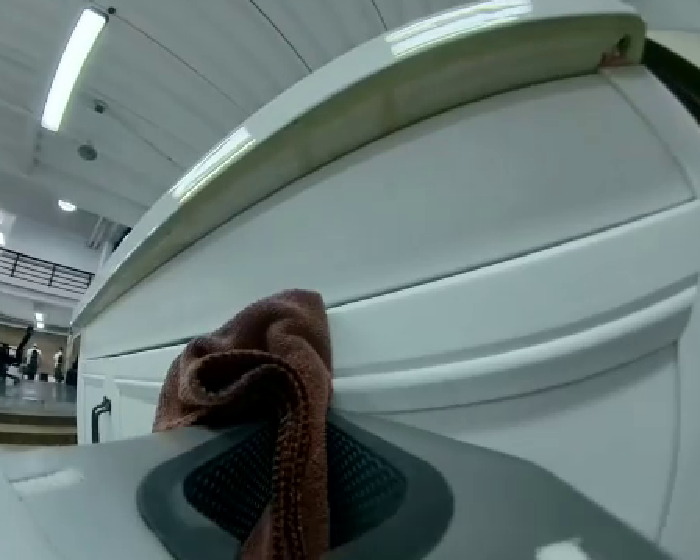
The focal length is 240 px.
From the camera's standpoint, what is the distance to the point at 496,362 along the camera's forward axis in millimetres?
84

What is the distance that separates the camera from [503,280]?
3.54 inches

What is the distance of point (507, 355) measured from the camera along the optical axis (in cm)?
8.2

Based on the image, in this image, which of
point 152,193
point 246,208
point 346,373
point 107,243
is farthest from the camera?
point 107,243

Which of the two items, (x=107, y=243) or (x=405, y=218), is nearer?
(x=405, y=218)

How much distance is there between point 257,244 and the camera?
0.160 metres

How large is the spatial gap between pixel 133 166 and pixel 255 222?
11.116 feet

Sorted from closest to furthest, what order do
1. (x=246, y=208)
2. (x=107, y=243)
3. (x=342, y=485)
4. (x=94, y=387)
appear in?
(x=342, y=485) < (x=246, y=208) < (x=94, y=387) < (x=107, y=243)

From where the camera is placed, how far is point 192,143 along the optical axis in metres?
2.119

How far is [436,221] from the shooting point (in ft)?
0.369

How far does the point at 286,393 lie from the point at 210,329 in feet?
0.361

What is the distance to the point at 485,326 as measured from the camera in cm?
8.8

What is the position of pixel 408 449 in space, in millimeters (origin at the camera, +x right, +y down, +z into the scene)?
(20, 53, 65)

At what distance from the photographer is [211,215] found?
175mm

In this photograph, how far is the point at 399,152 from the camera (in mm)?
132

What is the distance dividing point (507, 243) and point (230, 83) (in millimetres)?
2671

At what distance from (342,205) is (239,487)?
144mm

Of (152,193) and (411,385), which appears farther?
(152,193)

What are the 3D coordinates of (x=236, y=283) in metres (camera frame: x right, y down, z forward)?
(-0.081, 0.002, 0.157)

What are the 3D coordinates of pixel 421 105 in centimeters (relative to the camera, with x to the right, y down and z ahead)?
(4.5, -10.2, 12.3)

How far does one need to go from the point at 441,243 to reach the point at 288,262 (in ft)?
0.288

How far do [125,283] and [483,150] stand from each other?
1.360ft
